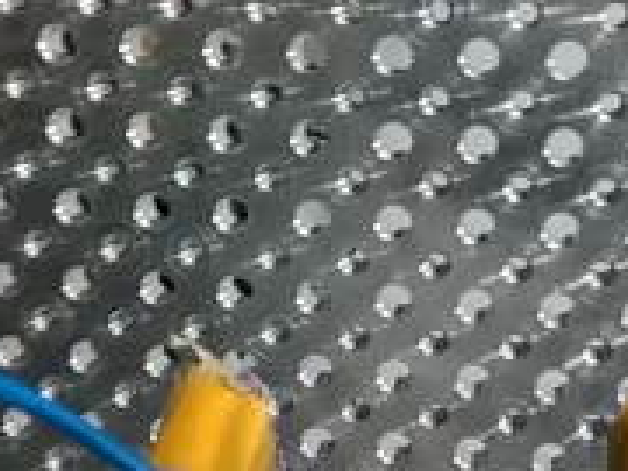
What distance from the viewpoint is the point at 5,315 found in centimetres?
28.2

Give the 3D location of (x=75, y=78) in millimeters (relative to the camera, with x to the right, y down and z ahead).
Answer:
(-56, -37, 260)

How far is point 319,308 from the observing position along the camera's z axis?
263 millimetres

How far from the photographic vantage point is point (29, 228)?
274 millimetres

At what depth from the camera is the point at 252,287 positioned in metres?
0.265

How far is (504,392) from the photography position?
25.7 centimetres

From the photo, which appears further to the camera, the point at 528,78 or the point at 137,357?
the point at 137,357

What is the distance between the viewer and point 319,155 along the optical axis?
0.252m

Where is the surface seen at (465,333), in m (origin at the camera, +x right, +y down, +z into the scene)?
(0.037, 0.024, 0.255)

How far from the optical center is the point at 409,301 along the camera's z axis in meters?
0.256

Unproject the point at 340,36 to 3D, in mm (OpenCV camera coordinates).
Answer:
(6, -46, 243)

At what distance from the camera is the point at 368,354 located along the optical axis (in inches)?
10.31

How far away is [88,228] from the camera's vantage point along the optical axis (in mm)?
270

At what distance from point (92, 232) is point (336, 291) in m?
0.063

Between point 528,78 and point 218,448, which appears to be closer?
point 218,448

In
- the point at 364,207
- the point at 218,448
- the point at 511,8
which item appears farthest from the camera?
the point at 364,207

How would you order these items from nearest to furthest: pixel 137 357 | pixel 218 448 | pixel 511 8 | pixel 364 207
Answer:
pixel 218 448
pixel 511 8
pixel 364 207
pixel 137 357

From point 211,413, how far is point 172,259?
140 millimetres

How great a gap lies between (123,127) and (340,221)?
0.186ft

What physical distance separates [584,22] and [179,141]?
100 millimetres

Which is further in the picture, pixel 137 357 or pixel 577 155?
pixel 137 357

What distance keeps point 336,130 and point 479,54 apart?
0.038 meters

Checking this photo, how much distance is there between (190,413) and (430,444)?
14.5 cm
